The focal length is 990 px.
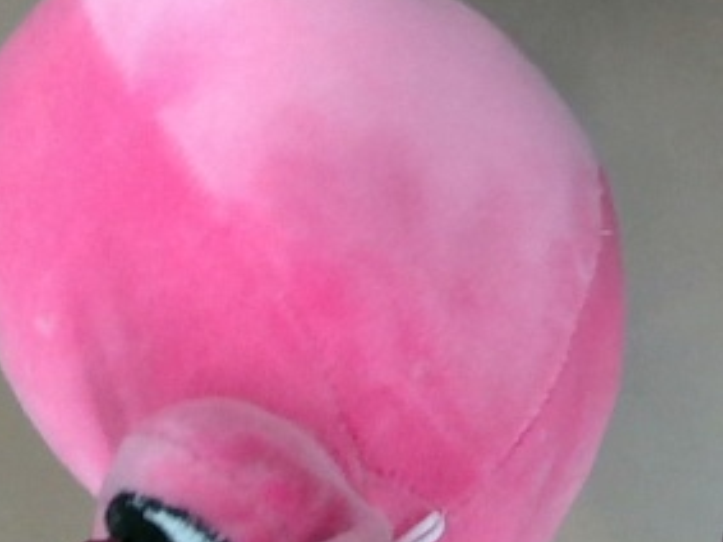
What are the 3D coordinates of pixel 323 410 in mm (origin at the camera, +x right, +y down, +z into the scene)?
(-6, 22, 162)

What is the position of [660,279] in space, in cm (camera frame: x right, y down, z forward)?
(20.2, 0.6, 65.2)

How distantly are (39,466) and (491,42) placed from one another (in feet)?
1.84

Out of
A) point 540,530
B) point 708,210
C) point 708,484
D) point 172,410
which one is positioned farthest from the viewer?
point 708,484

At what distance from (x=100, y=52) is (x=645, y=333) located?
0.56 metres

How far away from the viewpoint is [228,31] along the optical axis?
0.19 meters

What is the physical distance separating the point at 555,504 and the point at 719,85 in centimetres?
44.2

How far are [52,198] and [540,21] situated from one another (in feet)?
1.28

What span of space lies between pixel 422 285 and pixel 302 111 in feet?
0.12

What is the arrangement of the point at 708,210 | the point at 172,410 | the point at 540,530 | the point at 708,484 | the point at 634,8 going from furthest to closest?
the point at 708,484 → the point at 708,210 → the point at 634,8 → the point at 540,530 → the point at 172,410

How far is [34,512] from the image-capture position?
2.332 ft

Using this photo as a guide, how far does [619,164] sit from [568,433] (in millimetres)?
432

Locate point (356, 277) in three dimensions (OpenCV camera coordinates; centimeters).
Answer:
(0.0, 0.1, 16.9)

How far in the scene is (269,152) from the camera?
0.576 ft

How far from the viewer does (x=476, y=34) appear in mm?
203

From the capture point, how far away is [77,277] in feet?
0.59

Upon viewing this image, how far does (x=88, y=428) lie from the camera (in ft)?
0.57

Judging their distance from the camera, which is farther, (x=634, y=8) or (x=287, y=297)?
(x=634, y=8)

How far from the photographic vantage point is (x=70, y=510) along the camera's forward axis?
71.4 centimetres

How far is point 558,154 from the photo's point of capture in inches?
7.72

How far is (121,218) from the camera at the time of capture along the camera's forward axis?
17.8cm

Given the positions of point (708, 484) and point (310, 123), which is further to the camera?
point (708, 484)

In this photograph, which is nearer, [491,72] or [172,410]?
[172,410]
